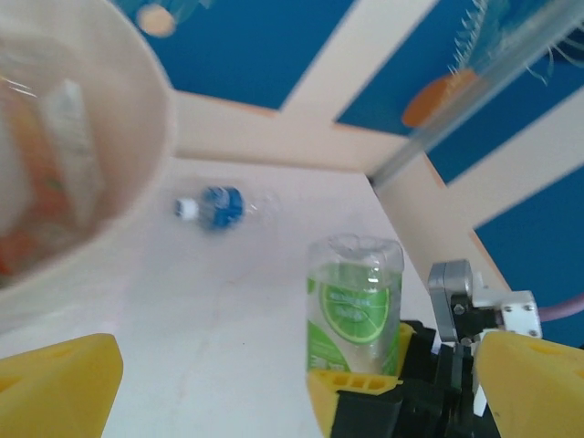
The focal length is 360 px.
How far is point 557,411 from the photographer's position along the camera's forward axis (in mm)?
66

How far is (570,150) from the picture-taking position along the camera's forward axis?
629 millimetres

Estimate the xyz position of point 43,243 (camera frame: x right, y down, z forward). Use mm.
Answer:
(-212, 21, 302)

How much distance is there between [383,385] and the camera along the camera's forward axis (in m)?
0.215

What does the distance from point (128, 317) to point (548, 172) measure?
735 millimetres

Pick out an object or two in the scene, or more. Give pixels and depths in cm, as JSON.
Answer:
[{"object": "green lime label", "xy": [356, 306], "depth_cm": 22.7}, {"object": "blue-labelled bottle", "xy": [219, 205], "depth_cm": 50.7}]

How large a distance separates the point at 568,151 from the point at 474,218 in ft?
0.670

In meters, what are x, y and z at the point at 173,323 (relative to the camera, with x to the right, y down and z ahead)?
(-0.148, 0.131, 0.444)

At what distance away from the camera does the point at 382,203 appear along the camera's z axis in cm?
93.8

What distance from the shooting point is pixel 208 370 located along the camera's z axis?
43.7cm

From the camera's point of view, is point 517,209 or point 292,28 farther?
point 517,209

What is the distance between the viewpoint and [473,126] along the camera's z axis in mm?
758

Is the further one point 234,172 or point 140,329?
point 234,172

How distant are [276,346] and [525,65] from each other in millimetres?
686

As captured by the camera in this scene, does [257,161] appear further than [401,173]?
No

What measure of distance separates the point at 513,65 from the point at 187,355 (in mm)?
765

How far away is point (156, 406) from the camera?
38.6cm

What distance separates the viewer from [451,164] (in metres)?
0.796
